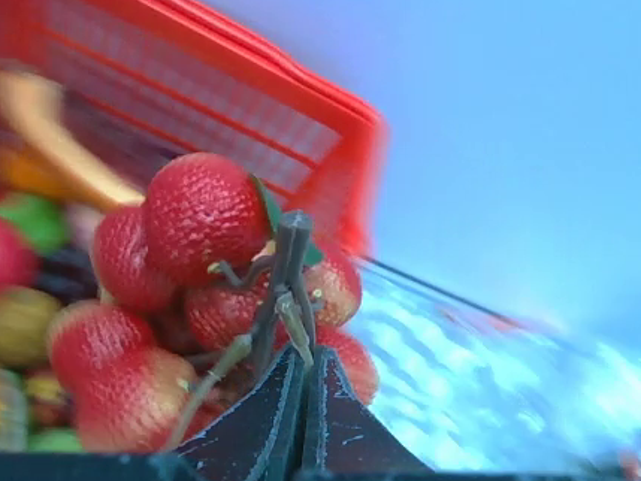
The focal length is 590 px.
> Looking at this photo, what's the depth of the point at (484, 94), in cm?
50.2 centimetres
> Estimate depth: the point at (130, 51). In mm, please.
490 millimetres
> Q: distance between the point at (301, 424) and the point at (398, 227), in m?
0.586 metres
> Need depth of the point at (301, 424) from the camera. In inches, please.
3.8 inches
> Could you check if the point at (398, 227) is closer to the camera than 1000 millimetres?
Yes
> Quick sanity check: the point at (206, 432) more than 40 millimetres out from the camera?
Yes
